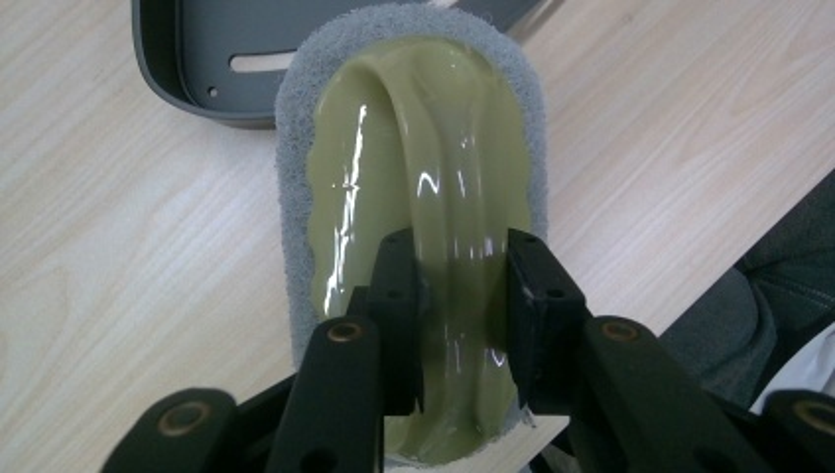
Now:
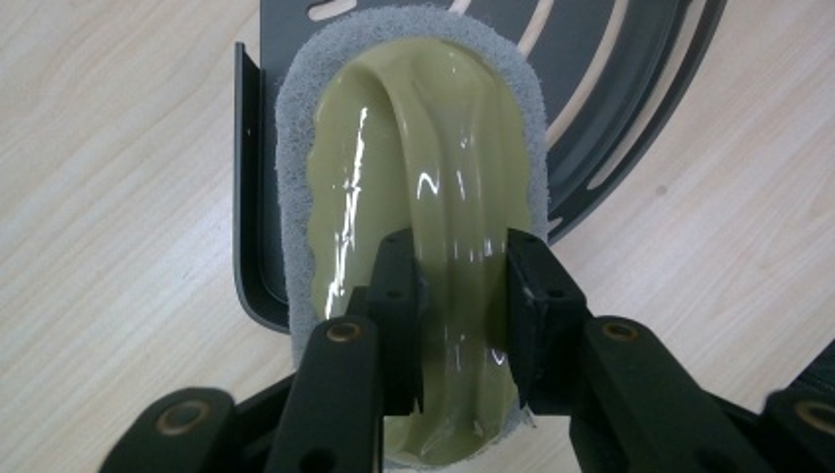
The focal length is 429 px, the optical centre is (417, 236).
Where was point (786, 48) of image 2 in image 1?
out of view
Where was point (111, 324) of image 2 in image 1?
[9, 128]
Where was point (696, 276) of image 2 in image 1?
[661, 119]
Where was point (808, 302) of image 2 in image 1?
[779, 156]
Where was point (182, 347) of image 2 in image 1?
[93, 160]
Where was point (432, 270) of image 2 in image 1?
moved
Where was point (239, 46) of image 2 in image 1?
out of view
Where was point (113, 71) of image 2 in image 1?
out of view
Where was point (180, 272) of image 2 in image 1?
[89, 74]
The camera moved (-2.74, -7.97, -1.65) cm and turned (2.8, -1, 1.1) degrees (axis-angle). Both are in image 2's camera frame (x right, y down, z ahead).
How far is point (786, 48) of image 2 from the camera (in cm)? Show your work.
Same point in image 1: out of view, so can't triangulate
Depth by eye: about 24.6 cm
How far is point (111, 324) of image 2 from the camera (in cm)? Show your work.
Same point in image 1: (9, 128)
Lens distortion: small
Corrected for the turn = (9, 128) rotated by (-2.8, 1, -1.1) degrees = (25, 159)
Shift in y = 159 - 324 = -165 px
Pixels from centre = 159 - 236 = -77 px
Depth = (focal length * move down - pixels from centre * move ahead) / shift = (429 * (-7.97) - (-77) * (-1.65)) / (-165) = (-3419.13 - 127.05) / (-165) = -3546.18 / (-165) = 21.5 cm
